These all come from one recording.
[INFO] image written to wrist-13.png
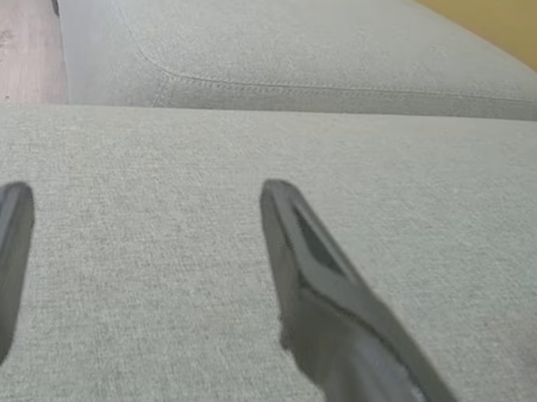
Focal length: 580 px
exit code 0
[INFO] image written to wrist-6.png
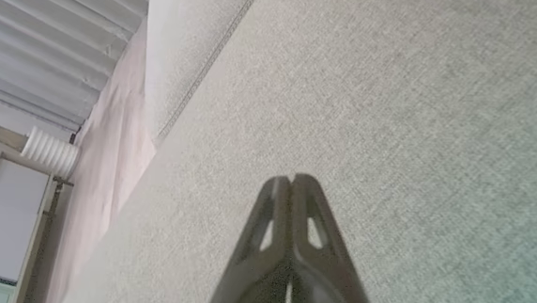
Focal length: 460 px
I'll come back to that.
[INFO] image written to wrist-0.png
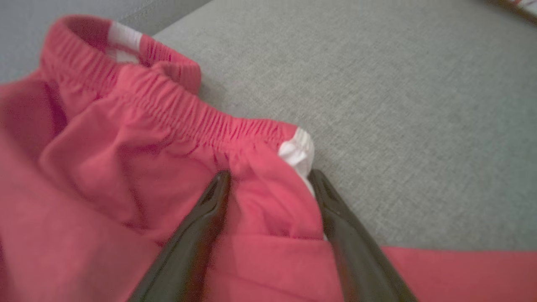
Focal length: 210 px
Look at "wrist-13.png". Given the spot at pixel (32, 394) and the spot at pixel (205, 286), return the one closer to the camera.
The spot at pixel (32, 394).

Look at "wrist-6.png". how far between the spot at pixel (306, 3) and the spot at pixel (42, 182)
308.2 cm.

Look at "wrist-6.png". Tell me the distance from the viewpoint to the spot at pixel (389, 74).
19.7 cm.

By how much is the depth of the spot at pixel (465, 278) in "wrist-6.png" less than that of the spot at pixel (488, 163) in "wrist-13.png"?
28.1 cm.

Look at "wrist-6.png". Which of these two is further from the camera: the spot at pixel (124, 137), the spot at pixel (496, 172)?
The spot at pixel (124, 137).

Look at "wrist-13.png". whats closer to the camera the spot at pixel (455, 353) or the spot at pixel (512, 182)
The spot at pixel (455, 353).

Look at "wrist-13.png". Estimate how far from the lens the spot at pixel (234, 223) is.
28.6 cm.

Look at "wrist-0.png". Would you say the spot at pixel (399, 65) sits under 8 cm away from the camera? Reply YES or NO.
NO.

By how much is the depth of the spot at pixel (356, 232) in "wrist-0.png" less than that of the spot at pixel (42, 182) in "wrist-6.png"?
292.1 cm.

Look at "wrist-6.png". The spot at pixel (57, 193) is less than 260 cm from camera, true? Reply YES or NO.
NO.

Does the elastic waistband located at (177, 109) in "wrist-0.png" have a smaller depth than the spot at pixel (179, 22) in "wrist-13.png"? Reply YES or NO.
YES.

